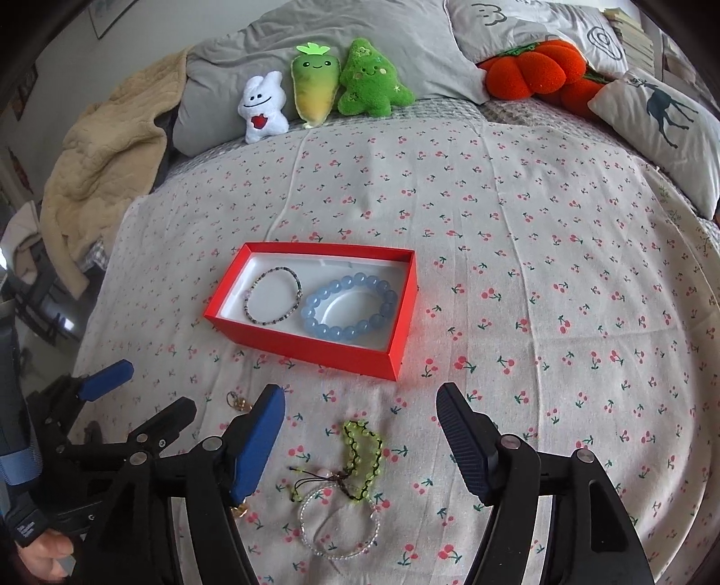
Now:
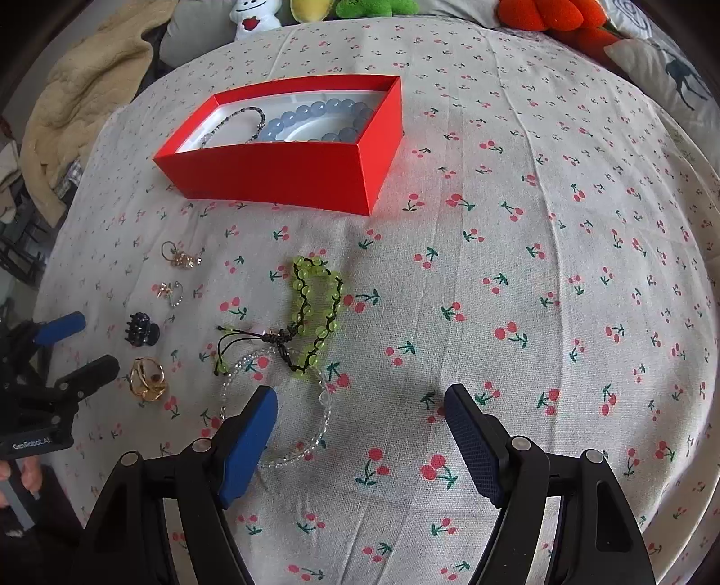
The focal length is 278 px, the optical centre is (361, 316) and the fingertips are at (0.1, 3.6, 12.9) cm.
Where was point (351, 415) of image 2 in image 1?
[392, 525]
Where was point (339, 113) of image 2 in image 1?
[365, 286]
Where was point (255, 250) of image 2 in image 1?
[310, 409]
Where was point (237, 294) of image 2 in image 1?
[300, 443]
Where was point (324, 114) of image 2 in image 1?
[353, 286]
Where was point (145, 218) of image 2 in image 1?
[198, 357]
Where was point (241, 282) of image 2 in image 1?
[302, 434]
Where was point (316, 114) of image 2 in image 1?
[345, 287]
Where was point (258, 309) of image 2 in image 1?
[319, 455]
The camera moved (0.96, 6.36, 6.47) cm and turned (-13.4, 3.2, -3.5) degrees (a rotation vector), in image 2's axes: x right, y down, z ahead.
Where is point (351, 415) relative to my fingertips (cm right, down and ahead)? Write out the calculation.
Same point in image 1: (392, 525)
Lens distortion: too large to triangulate
Estimated depth ≈ 12.2 cm
Right of the camera ≈ -0.5 cm
Down from the camera ≈ 4.5 cm
Offset = (right, down, depth) − fingertips = (-0.5, 4.5, 12.2) − (0.1, 3.6, 12.9) = (-0.6, 0.9, -0.7) cm
Would closing now pinch that exact spot? yes
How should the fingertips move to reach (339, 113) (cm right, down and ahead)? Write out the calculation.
Same point in image 1: (365, 286)
Lens distortion: too large to triangulate
Estimated depth ≈ 14.9 cm
Right of the camera ≈ -1.5 cm
Down from the camera ≈ -13.6 cm
Offset = (right, down, depth) − fingertips = (-1.5, -13.6, 14.9) − (0.1, 3.6, 12.9) = (-1.6, -17.2, 2.0) cm
Would closing now pinch that exact spot? no
